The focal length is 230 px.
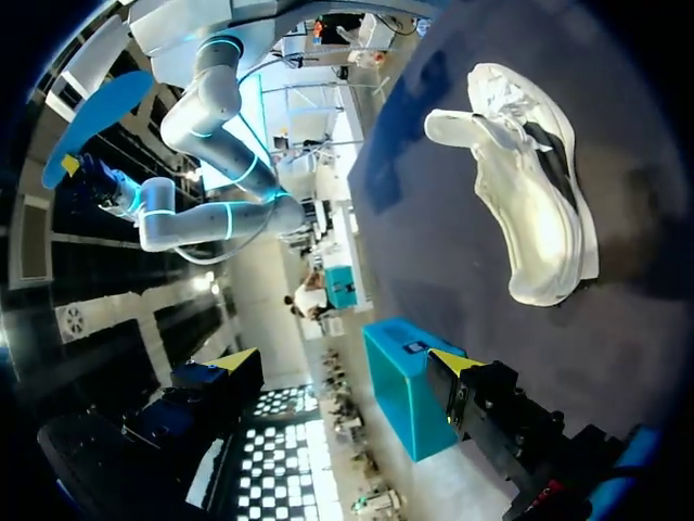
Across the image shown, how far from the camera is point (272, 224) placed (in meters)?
0.639

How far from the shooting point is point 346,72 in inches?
98.41

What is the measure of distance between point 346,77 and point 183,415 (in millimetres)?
3820

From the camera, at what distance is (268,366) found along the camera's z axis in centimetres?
750.4

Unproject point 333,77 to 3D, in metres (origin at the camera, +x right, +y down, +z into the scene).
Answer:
(-0.177, -2.914, 2.667)

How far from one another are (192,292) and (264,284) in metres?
2.381

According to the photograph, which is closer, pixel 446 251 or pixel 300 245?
pixel 446 251

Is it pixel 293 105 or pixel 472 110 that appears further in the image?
pixel 293 105

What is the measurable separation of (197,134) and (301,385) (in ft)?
29.170

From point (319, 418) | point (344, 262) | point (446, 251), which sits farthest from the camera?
point (319, 418)

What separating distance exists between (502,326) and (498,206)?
22.4 centimetres

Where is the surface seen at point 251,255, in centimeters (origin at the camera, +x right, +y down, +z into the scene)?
(-301.2, -33.3, 694.4)

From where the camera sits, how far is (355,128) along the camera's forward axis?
8.453 ft

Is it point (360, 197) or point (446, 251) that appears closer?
point (446, 251)

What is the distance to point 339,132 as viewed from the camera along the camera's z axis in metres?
3.001

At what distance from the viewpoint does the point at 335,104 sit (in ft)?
9.109

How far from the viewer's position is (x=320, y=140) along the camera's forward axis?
3821 millimetres

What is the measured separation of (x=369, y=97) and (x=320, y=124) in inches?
59.09

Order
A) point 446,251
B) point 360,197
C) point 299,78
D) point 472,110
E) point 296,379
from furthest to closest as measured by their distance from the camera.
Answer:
point 296,379 → point 299,78 → point 360,197 → point 446,251 → point 472,110

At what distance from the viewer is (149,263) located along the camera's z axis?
4.102 m

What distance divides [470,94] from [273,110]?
11.856 feet

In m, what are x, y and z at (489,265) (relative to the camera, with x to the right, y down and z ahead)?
(0.235, -0.001, 0.320)

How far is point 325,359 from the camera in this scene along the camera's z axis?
7412mm
